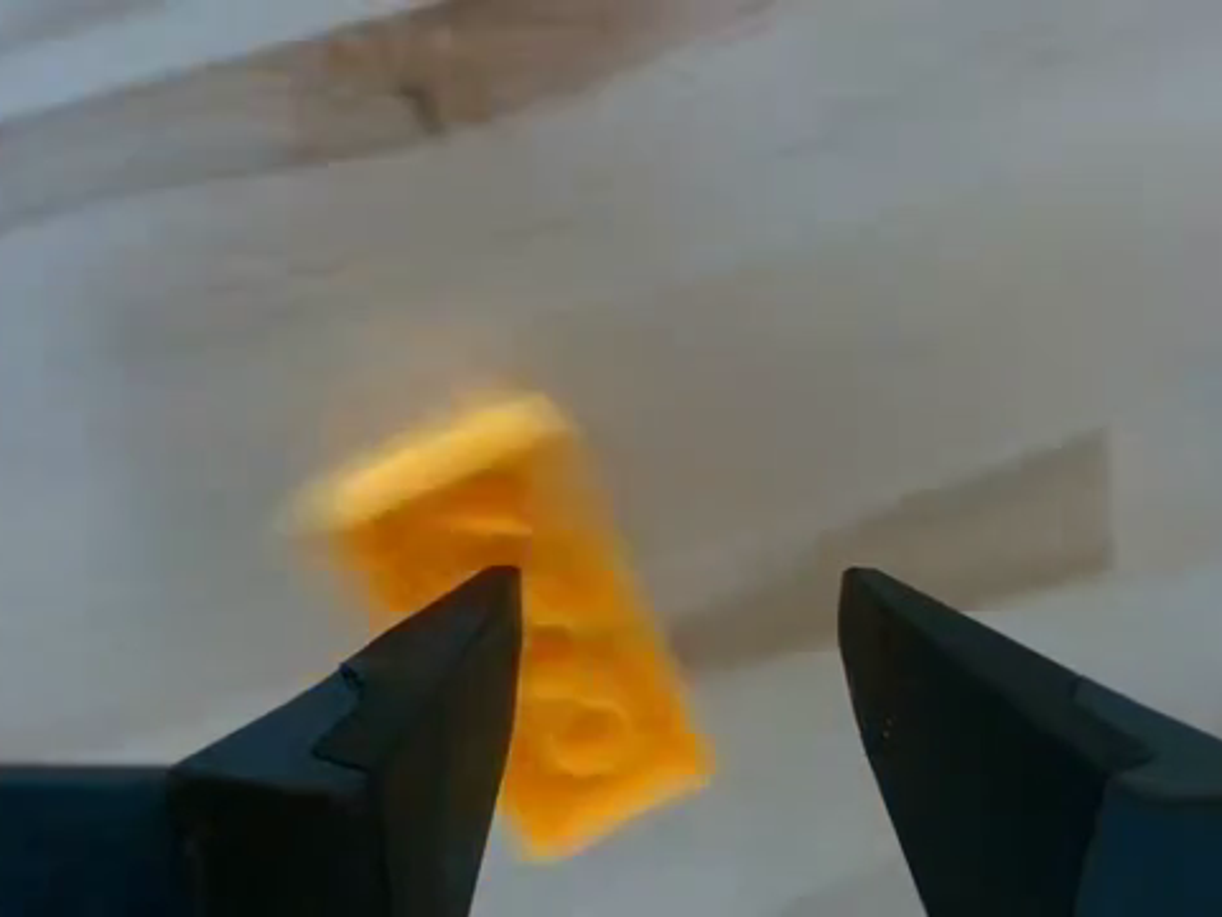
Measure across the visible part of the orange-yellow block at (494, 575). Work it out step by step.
True size: about 6.6 cm
Endpoints: (420, 436), (625, 821)
Size in pixels = sqrt((625 - 420)^2 + (821 - 436)^2) = 436 px
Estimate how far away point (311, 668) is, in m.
0.130
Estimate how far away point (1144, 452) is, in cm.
15.3
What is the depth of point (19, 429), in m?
0.110
